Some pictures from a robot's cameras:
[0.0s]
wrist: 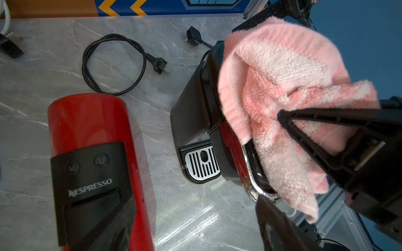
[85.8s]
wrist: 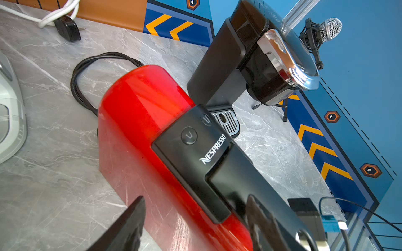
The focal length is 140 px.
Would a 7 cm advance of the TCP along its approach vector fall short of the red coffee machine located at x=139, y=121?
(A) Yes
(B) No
(B)
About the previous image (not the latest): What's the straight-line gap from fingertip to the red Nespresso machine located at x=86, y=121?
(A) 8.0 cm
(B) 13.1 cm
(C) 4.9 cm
(B)
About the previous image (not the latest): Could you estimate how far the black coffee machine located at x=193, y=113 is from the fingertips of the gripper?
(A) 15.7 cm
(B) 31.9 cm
(A)
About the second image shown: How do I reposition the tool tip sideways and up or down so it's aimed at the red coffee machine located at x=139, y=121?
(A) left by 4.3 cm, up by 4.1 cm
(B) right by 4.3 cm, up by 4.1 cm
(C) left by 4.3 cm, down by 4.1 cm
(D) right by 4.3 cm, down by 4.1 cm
(A)
